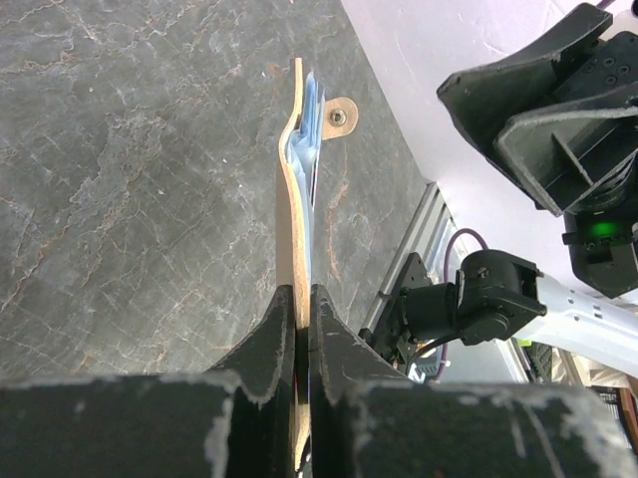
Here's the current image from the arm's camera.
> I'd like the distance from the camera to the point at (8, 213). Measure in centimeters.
About 21.2 centimeters.
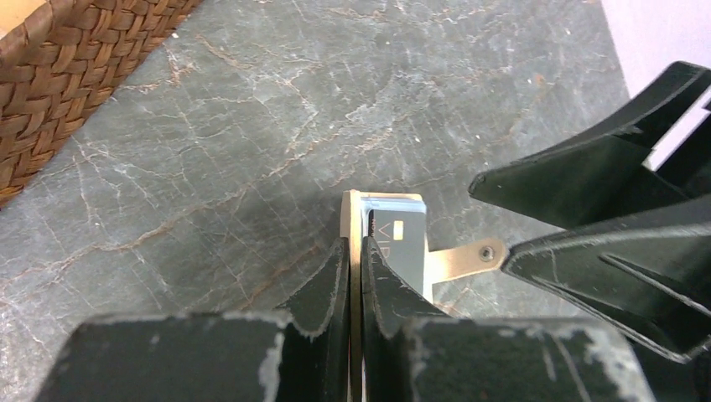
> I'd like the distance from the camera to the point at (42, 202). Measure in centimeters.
About 14.4 centimeters.
